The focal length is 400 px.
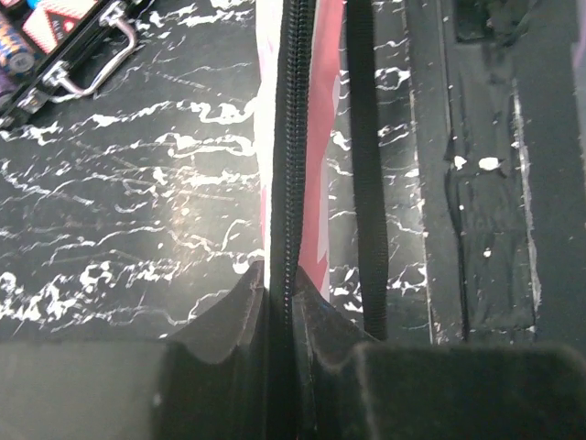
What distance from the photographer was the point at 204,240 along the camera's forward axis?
44.4 cm

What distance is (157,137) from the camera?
46.1 cm

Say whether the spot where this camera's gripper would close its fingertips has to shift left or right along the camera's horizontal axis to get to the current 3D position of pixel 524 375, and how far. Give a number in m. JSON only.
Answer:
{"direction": "right", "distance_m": 0.025}

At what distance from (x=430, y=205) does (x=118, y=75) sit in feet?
1.289

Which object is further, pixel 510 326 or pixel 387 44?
pixel 387 44

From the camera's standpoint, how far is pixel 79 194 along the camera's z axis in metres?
0.472

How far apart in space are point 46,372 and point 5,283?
0.565 m

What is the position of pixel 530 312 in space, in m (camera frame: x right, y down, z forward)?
(0.233, 0.090, 0.391)

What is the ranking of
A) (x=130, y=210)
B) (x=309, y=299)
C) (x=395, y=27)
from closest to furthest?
(x=309, y=299), (x=395, y=27), (x=130, y=210)

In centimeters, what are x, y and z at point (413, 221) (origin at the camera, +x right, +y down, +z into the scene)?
(12.4, 0.2, 41.3)

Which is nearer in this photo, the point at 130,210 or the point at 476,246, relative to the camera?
the point at 476,246

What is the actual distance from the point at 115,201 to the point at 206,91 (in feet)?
0.549

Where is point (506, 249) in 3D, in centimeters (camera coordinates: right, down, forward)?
(21.3, 3.0, 39.9)

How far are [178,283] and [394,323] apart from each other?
0.784ft

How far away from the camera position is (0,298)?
0.479 meters

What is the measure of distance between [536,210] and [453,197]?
77 millimetres

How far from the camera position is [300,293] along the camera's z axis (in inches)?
4.30

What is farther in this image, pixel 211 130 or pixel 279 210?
pixel 211 130

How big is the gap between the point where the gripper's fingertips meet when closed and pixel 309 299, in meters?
0.046

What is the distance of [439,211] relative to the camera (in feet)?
1.364

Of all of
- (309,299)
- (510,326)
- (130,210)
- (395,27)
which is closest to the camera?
(309,299)

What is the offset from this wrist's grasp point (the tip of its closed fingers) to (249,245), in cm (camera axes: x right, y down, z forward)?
(-4.2, 0.9, 28.7)

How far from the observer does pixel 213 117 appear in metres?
0.452

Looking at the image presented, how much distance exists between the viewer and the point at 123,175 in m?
0.464

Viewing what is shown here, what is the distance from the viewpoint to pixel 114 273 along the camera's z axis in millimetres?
458

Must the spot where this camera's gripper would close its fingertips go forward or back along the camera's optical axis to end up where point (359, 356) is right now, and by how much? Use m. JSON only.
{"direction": "back", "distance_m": 0.109}

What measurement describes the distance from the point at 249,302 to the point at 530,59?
0.435m
